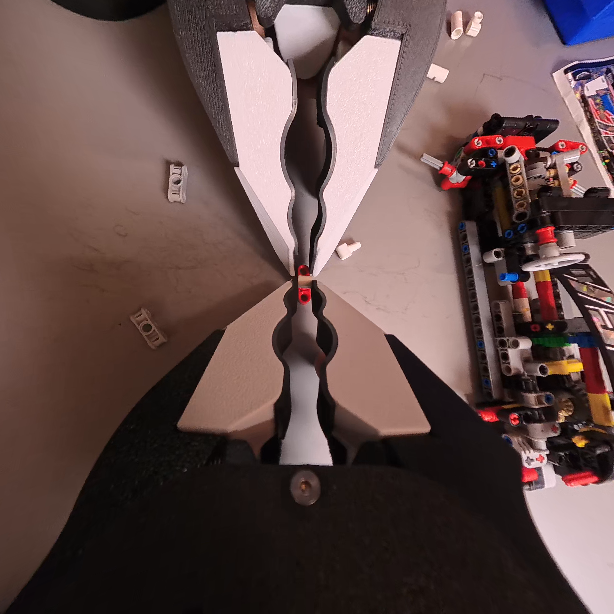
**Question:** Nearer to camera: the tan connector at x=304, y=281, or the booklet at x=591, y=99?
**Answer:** the tan connector

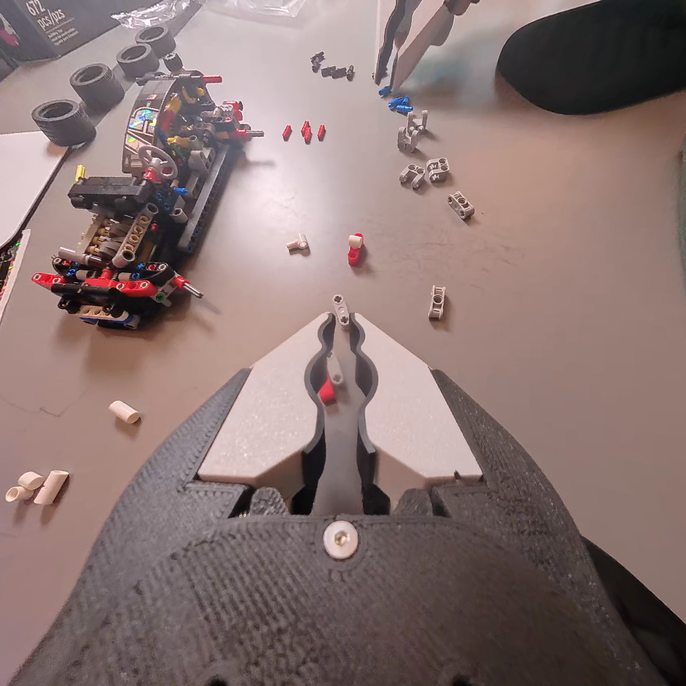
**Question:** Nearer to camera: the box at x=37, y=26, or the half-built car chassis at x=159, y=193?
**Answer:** the half-built car chassis

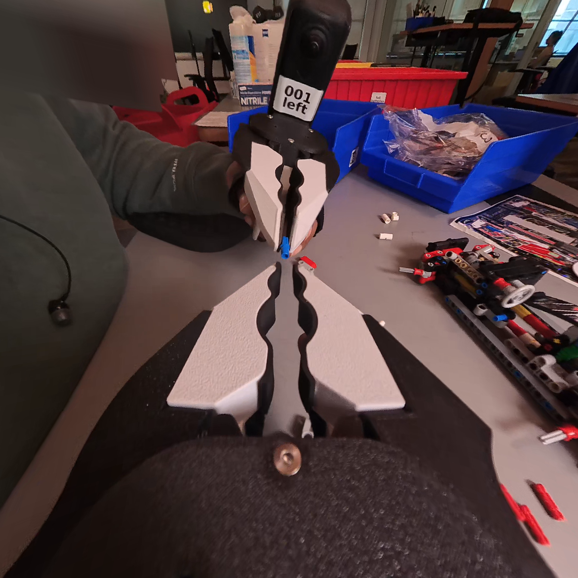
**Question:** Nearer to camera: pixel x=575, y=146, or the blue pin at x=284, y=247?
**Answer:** the blue pin at x=284, y=247

